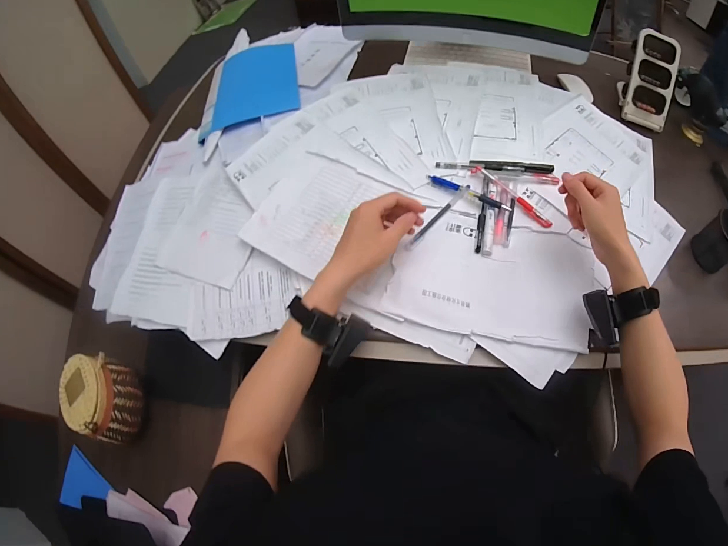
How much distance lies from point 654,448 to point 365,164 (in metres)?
0.577

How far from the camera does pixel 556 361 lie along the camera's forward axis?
41.8cm

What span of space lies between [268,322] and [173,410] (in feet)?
0.992

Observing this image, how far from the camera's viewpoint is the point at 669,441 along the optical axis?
0.252m

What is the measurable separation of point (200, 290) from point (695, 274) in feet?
2.706

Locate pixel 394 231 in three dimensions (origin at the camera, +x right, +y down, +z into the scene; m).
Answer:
(0.038, -0.051, 0.447)

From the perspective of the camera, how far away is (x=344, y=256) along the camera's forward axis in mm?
422

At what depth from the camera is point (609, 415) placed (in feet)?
1.551

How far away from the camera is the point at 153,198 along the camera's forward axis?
0.622m

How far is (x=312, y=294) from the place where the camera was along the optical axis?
40.8 centimetres

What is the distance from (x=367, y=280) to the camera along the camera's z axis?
496 millimetres

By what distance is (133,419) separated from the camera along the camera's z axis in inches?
20.75

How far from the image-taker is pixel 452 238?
509mm

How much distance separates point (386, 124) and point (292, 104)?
207mm

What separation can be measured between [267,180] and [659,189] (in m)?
0.702

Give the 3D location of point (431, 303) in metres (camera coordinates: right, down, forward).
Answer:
(0.089, 0.040, 0.472)

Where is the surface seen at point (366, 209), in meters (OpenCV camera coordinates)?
(0.002, -0.077, 0.435)

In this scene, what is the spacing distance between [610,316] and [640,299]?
0.150 ft
